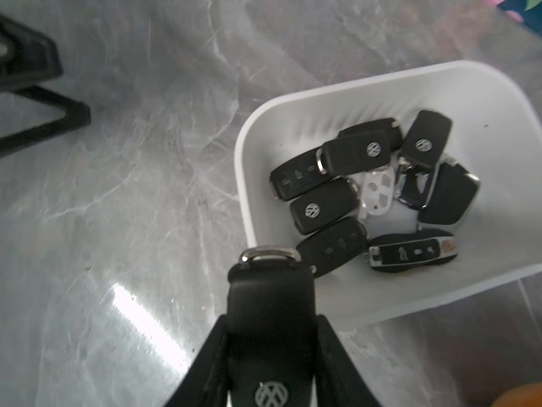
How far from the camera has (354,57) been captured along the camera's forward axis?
0.265m

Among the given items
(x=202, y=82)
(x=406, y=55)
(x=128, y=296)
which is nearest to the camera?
(x=128, y=296)

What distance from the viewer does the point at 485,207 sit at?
23.4cm

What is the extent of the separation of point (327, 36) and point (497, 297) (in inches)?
12.20

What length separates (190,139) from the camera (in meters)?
0.236

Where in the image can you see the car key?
(270, 288)

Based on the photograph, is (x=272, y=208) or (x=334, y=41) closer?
(x=272, y=208)

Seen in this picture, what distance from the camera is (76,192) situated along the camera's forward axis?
219mm

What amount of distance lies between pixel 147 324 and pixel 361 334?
0.633ft

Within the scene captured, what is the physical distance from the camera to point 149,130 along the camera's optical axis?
0.771 feet

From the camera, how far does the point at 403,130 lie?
0.251 meters

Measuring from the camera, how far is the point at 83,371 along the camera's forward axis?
0.629 ft

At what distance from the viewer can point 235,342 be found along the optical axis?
3.08 inches

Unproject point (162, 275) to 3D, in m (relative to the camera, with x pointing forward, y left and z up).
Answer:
(0.210, 0.102, -0.063)

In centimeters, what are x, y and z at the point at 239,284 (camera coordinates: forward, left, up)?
(7.8, 1.1, -2.6)

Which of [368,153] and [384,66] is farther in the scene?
[384,66]

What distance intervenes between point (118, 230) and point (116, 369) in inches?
4.39

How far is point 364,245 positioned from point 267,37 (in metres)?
0.241
